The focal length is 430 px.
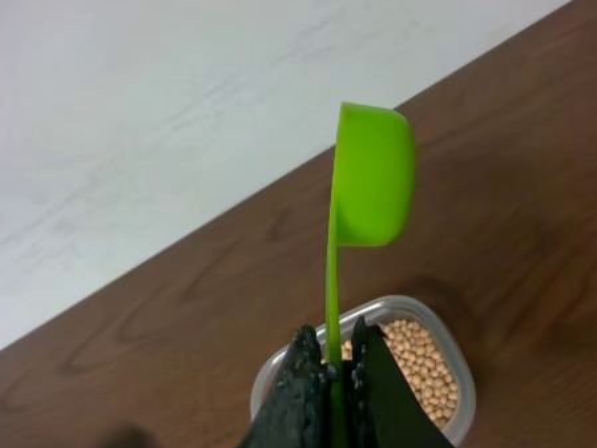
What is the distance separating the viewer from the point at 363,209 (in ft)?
0.388

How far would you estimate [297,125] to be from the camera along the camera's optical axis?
1.862ft

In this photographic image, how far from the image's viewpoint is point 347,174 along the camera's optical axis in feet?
0.389

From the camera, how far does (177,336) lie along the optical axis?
1.728ft

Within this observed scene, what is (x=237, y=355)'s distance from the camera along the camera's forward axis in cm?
46.8

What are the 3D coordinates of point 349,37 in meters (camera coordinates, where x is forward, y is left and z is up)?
(0.510, -0.061, 0.224)

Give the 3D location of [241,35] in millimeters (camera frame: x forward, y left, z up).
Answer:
(481, 63, 211)

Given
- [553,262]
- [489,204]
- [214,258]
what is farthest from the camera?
[214,258]

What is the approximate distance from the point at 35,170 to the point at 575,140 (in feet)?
1.966

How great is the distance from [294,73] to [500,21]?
281 millimetres

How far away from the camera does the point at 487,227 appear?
0.409 meters

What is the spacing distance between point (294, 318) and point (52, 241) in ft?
1.162

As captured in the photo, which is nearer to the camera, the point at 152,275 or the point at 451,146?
the point at 451,146

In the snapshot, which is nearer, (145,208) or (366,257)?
(366,257)

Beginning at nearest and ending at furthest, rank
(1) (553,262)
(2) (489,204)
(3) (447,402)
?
(3) (447,402) < (1) (553,262) < (2) (489,204)

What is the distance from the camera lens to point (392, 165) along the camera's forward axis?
119 mm

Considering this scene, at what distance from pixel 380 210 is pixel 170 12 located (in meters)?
0.426

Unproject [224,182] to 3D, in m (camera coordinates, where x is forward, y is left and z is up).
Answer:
(0.596, 0.100, 0.057)

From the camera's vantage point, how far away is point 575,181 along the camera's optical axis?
39.1 centimetres

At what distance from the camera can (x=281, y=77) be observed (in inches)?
20.56

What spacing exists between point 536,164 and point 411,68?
0.708 feet

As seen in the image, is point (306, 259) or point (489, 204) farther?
point (306, 259)

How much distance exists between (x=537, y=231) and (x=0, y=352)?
0.764 meters
